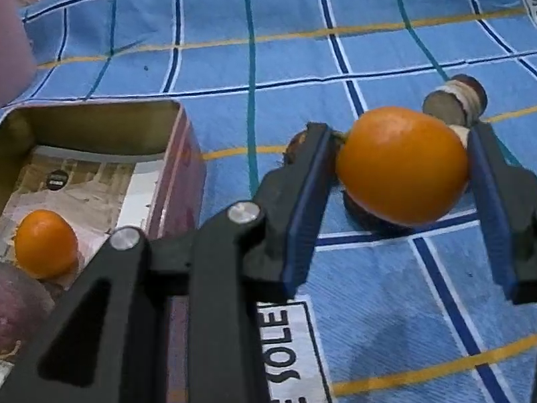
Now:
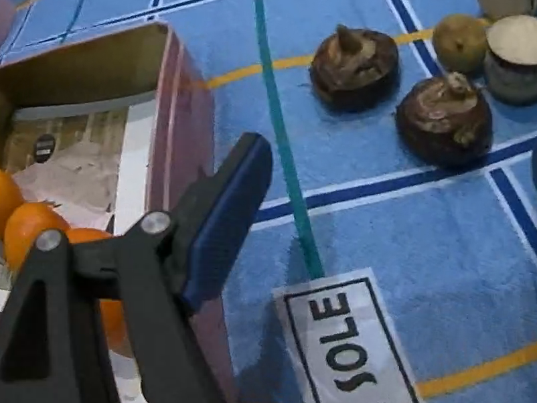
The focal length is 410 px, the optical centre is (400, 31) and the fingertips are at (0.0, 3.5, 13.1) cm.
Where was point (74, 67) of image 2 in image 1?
[95, 122]
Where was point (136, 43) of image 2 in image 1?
[148, 114]
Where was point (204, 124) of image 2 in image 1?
[196, 184]
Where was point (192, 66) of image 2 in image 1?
[193, 139]
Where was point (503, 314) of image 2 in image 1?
[409, 340]
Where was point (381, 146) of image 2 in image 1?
[330, 213]
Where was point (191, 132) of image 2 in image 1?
[186, 188]
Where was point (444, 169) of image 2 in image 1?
[376, 234]
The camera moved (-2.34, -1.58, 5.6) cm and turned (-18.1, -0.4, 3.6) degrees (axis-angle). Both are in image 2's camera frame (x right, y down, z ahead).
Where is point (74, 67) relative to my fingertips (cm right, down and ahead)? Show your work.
Same point in image 1: (95, 122)
Lens distortion: too large to triangulate
Depth ≈ 16.2 cm
Right of the camera ≈ -16.8 cm
Down from the camera ≈ 1.9 cm
Offset = (right, down, depth) - fingertips = (-16.8, 1.9, 16.2) - (0.0, 3.5, 13.1) = (-16.8, -1.6, 3.1) cm
Would closing now pinch that exact spot? no
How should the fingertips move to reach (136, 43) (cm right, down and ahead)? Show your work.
Same point in image 1: (148, 114)
Lens distortion: too large to triangulate
Depth ≈ 16.3 cm
Right of the camera ≈ -12.3 cm
Down from the camera ≈ 0.5 cm
Offset = (right, down, depth) - fingertips = (-12.3, 0.5, 16.3) - (0.0, 3.5, 13.1) = (-12.3, -3.0, 3.2) cm
Would closing now pinch that exact spot? no
